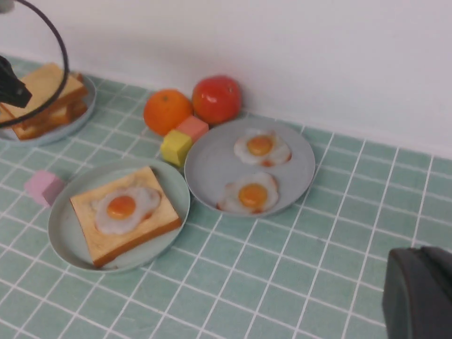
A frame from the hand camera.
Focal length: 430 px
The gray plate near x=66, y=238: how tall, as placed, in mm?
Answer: 17 mm.
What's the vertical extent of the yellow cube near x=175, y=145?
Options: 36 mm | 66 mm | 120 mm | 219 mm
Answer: 36 mm
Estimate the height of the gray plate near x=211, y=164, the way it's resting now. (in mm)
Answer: 15 mm.
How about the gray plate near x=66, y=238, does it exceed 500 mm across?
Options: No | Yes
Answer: No
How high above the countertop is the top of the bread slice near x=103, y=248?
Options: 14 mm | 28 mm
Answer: 28 mm
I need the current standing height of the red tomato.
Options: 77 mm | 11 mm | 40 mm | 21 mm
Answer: 77 mm
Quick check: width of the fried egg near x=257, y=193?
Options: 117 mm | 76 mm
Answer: 76 mm
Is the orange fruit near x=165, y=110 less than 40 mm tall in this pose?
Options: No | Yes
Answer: No
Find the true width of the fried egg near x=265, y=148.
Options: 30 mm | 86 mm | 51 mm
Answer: 86 mm
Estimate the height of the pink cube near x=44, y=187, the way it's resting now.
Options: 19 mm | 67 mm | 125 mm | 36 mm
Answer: 36 mm
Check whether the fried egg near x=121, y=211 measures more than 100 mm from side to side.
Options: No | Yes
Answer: No
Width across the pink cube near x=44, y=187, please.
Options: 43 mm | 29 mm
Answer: 43 mm
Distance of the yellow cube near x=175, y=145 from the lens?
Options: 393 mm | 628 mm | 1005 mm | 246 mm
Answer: 628 mm
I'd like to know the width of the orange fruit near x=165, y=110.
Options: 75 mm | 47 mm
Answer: 75 mm
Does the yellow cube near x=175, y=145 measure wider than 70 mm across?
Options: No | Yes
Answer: No
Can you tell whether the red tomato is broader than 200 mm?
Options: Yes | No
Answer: No
